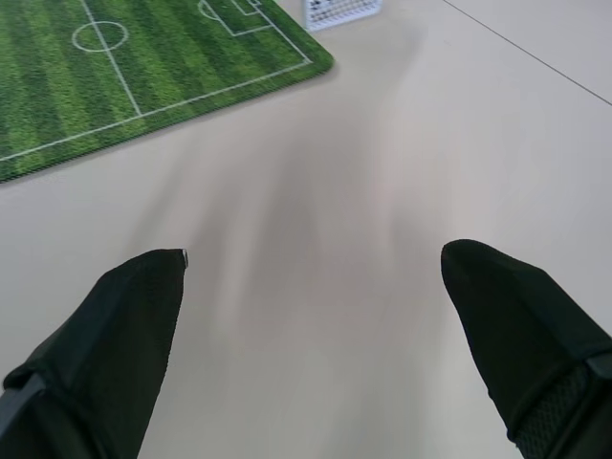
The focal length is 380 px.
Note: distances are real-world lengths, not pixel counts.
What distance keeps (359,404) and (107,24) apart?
28.4cm

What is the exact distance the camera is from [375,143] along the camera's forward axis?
208 millimetres

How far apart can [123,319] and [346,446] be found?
0.304 ft

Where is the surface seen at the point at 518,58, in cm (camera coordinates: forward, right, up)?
(26.3, 15.4, 12.0)

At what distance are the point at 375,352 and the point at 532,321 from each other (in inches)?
3.25

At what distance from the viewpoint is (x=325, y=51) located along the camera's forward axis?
25.6 cm

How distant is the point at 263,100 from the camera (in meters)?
0.223

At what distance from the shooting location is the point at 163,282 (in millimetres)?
87

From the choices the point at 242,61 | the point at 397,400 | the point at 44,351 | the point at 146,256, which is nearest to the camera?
the point at 44,351

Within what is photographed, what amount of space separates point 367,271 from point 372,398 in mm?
51

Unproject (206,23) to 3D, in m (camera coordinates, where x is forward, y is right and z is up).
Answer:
(0.268, -0.068, 0.147)

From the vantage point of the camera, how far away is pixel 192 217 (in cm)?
17.2

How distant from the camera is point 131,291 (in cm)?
7.1

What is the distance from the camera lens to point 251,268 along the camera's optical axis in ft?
0.529

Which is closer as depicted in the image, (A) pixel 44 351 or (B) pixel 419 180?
(A) pixel 44 351

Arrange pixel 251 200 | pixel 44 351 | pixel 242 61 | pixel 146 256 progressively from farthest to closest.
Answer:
pixel 242 61 → pixel 251 200 → pixel 146 256 → pixel 44 351

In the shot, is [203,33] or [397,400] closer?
[397,400]

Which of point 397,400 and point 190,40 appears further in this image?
point 190,40

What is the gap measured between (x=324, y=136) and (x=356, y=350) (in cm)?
11.8

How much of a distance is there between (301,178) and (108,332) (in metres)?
0.139

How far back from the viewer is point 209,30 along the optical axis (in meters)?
0.263

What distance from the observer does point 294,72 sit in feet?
0.787

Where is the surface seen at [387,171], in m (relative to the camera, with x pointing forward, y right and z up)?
(0.197, 0.045, 0.030)
